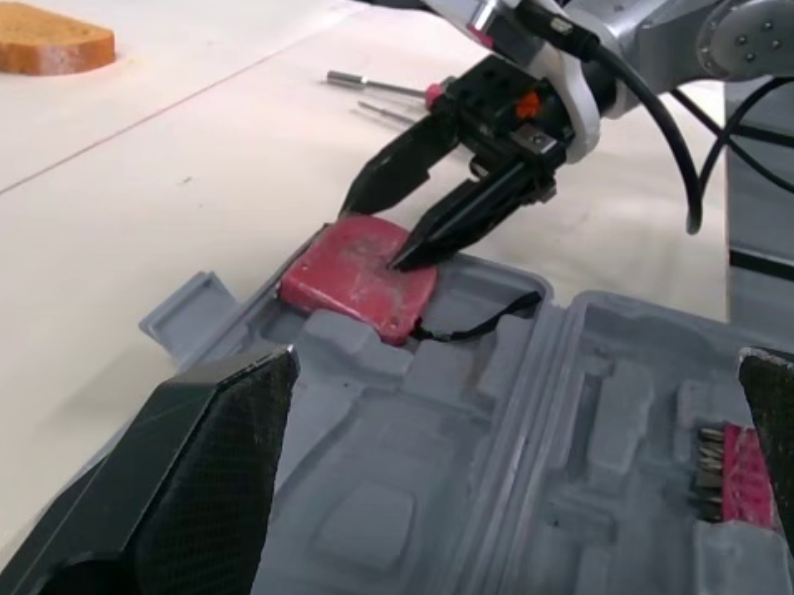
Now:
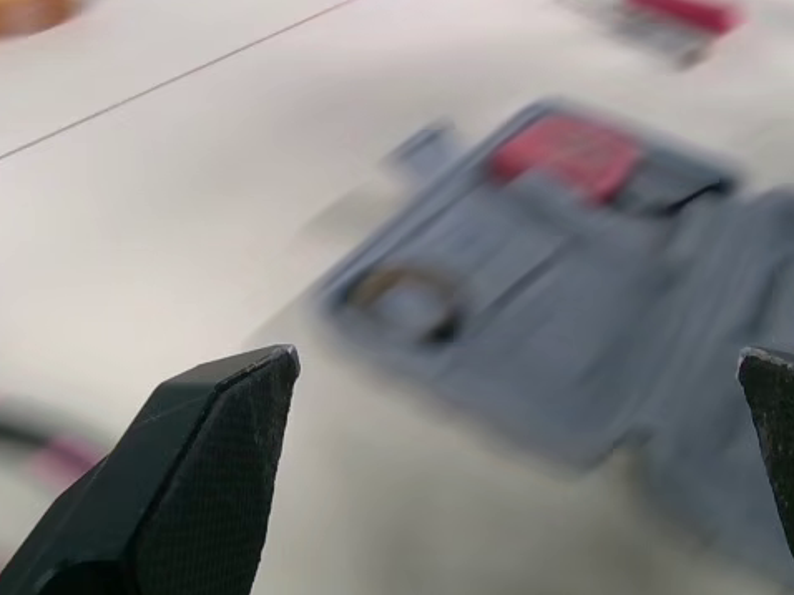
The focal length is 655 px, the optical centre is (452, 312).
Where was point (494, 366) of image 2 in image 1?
[275, 577]
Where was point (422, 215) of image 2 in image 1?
hidden
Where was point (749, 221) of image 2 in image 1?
[562, 335]
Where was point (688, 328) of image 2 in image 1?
[505, 480]
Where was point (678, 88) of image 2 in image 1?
hidden
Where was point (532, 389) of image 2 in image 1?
out of view
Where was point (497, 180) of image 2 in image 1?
[282, 325]
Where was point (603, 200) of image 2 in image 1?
[401, 337]
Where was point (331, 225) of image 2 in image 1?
[75, 412]
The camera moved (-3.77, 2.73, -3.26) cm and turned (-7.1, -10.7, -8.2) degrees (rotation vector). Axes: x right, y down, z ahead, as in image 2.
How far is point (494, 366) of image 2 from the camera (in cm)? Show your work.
Match in image 1: (275, 577)
Lens distortion: small
With the camera's turn undone = (275, 577) rotated by (7.1, 10.7, 8.2) degrees = (378, 462)
Disparity in x = 378 - 494 = -116 px
Pixels from centre = 378 - 452 = -74 px
Depth = (focal length * move right - pixels from centre * move ahead) / disparity = (655 * (-3.77) - (-74) * (-3.26)) / (-116) = (-2469.35 - 241.24) / (-116) = -2710.59 / (-116) = 23.4 cm
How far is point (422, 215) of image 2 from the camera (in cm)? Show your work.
Match in image 1: hidden, so can't triangulate
Depth: about 27.9 cm
